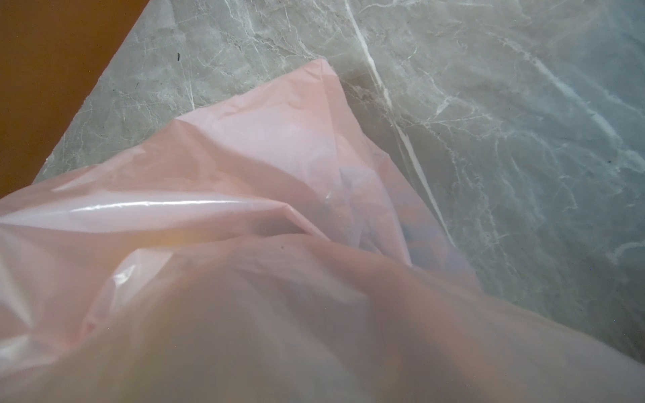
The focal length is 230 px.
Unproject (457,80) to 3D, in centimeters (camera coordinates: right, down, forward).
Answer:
(12.4, -9.4, 19.6)

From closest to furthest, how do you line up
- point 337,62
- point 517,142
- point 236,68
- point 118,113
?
point 517,142, point 337,62, point 236,68, point 118,113

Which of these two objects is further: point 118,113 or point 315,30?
point 118,113

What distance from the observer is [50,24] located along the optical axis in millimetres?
306

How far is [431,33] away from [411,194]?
0.15m

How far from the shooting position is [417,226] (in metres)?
0.17

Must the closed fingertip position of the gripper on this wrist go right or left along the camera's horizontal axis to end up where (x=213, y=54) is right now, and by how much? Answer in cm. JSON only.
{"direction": "left", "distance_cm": 12.3}

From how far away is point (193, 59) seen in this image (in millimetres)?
283

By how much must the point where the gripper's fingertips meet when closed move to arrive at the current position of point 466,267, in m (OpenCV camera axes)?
(0.108, -0.003, 0.066)

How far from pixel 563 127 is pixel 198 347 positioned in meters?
0.26

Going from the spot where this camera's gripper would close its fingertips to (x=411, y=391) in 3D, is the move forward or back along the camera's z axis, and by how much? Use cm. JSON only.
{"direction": "back", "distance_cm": 1.8}

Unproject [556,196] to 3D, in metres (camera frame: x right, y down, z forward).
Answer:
(0.170, 0.001, 0.159)

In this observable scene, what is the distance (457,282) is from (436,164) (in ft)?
0.28

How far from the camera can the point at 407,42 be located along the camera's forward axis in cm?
21.7

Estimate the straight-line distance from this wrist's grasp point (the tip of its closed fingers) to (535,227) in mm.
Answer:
170

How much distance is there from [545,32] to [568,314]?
0.21 metres

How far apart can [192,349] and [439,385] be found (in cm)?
7.5

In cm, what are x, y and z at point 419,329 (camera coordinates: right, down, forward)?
(3.5, 4.2, 7.6)

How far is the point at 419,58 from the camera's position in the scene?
21.0 cm

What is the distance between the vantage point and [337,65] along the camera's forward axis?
0.751 feet

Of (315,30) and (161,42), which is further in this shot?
(161,42)

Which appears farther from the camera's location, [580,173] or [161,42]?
[161,42]

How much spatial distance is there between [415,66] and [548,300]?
0.20 meters

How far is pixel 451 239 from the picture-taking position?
16.7 centimetres

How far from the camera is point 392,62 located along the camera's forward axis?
8.47 inches

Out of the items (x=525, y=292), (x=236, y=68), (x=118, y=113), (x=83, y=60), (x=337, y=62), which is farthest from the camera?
(x=83, y=60)

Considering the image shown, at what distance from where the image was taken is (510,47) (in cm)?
19.3
